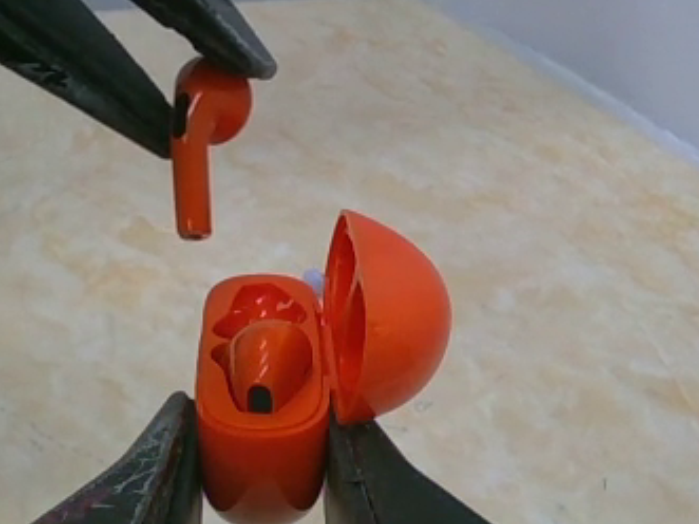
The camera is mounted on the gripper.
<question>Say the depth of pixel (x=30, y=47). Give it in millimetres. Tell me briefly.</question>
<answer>The range from the camera to pixel (x=30, y=47) is 119 mm.</answer>
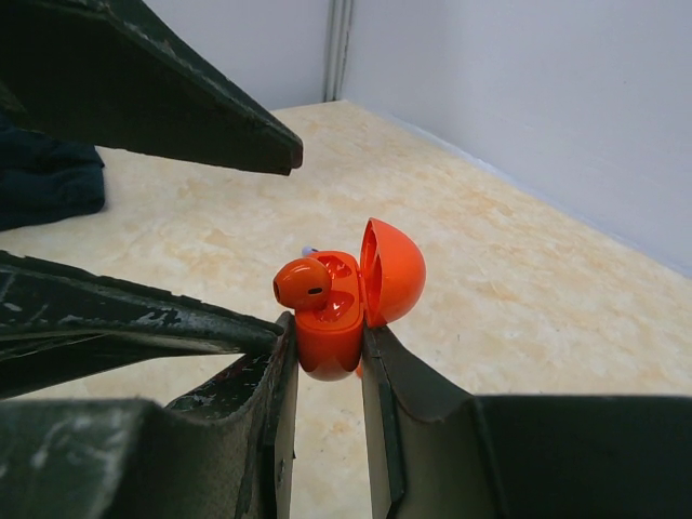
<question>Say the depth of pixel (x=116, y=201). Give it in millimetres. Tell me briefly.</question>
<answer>The range from the camera to pixel (x=116, y=201) is 509 mm.</answer>
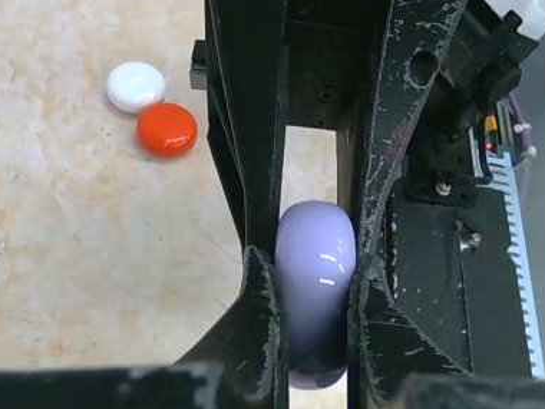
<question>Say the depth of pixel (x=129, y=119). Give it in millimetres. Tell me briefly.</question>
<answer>The range from the camera to pixel (x=129, y=119) is 486 mm.</answer>
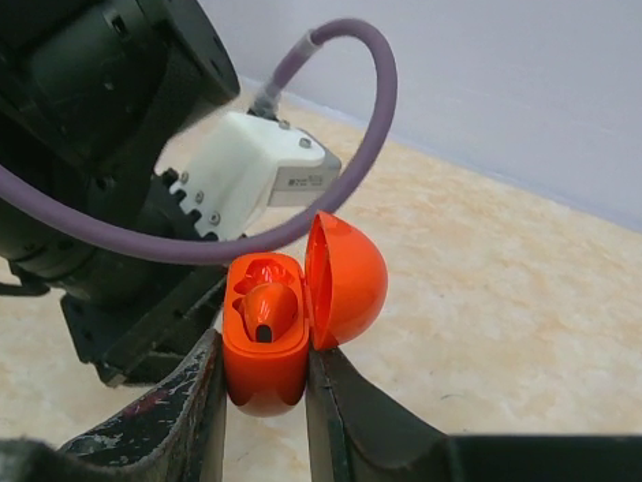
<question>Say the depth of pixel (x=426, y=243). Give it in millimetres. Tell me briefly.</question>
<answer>The range from the camera to pixel (x=426, y=243) is 522 mm.</answer>
